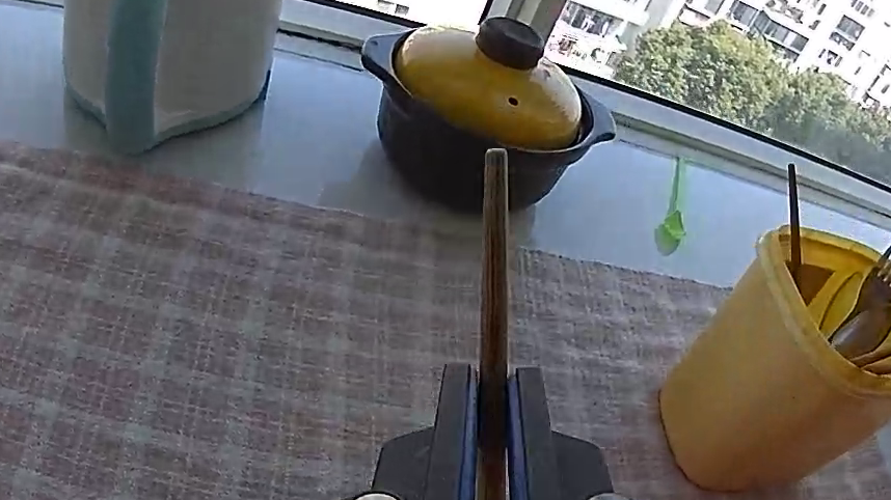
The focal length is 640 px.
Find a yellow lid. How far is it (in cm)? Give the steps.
Location: (486, 80)
Edge pixels: (404, 39), (580, 112)
Span in the image = √((580 - 404)² + (112 - 39)²) = 191 px
Physical span ≈ 14.0 cm
Distance from the camera = focal length · physical span / span in the image = 640 · 14.0 / 191 = 46.9 cm
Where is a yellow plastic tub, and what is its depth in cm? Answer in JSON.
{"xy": [757, 403], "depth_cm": 31.0}
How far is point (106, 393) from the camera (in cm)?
26.9
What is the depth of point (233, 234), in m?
0.372
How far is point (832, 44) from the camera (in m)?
0.660
